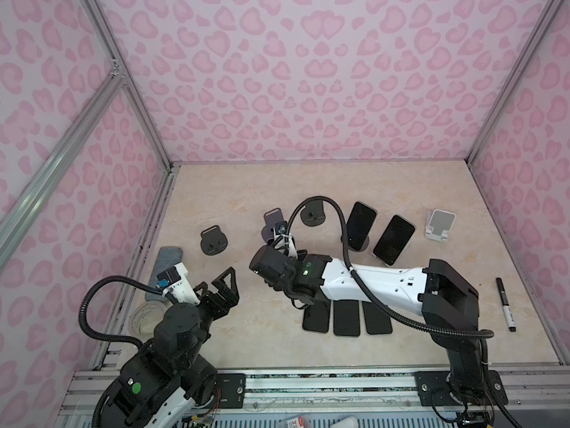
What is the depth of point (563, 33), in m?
0.837
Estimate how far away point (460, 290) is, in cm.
49.8
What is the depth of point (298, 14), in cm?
86.5
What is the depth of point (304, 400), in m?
0.734
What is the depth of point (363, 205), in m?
0.906
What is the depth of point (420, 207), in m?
1.098
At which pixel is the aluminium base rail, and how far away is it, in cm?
(293, 389), 76.1 cm
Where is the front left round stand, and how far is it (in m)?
(213, 242), 0.961 m
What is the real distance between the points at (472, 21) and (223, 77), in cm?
73.4
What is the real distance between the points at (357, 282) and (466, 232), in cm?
66.6
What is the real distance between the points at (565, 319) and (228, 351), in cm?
90.1
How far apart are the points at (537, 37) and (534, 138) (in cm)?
28.2
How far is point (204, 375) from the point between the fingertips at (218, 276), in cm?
19.7
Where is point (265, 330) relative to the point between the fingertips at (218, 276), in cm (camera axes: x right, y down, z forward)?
9.5, 17.3, 10.8
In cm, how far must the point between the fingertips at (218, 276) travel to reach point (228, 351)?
22.5
